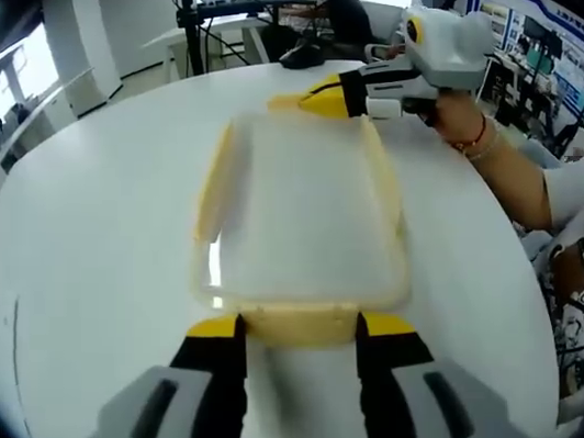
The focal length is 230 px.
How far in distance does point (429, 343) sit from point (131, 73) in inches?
195.31

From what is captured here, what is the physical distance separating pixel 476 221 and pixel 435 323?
0.356 ft

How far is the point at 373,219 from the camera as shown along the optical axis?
167mm

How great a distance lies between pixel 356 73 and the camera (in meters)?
0.19

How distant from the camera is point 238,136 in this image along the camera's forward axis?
0.23 m

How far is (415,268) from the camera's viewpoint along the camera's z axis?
142 mm

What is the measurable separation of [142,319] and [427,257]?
20.7 centimetres

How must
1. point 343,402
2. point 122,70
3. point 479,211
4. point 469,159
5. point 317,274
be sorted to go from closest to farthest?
point 343,402, point 317,274, point 479,211, point 469,159, point 122,70

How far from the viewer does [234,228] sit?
165 millimetres

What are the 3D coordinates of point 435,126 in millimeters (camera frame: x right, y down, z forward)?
(154, -98, 200)

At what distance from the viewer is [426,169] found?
198 mm

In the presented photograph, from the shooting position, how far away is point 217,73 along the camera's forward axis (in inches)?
14.33

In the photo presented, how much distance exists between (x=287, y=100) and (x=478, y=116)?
0.668ft

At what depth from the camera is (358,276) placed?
14.2 cm

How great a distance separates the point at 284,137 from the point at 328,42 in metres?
1.49

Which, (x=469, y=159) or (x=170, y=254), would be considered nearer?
(x=170, y=254)

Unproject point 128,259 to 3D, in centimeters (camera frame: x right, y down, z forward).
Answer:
(-13.0, 3.4, 15.0)

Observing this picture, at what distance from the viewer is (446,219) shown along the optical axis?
164mm

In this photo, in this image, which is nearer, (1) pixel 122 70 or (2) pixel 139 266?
(2) pixel 139 266

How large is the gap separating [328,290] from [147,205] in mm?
168

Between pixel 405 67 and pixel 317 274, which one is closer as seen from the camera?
pixel 317 274

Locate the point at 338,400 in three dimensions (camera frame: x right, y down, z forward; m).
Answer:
(0.025, 0.102, 0.098)

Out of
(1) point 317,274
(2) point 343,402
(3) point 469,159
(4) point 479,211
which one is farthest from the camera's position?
(3) point 469,159
